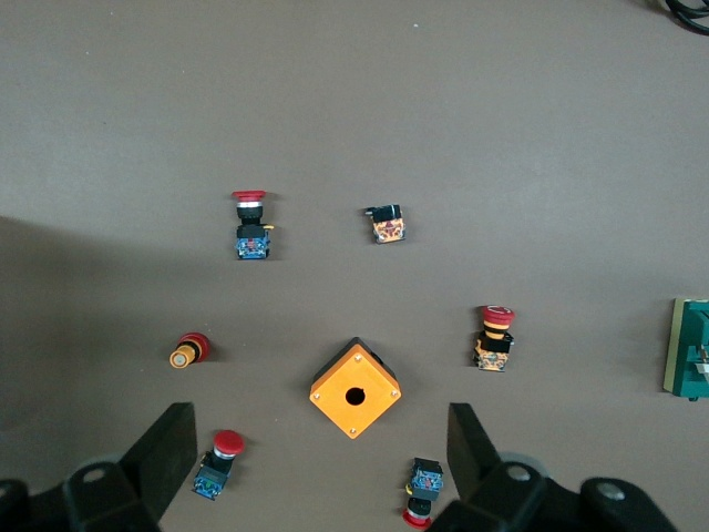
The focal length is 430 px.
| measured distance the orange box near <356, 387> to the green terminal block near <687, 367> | 40.7 cm. |
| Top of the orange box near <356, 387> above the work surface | 6.4 cm. |
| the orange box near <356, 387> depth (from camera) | 47.4 cm. |
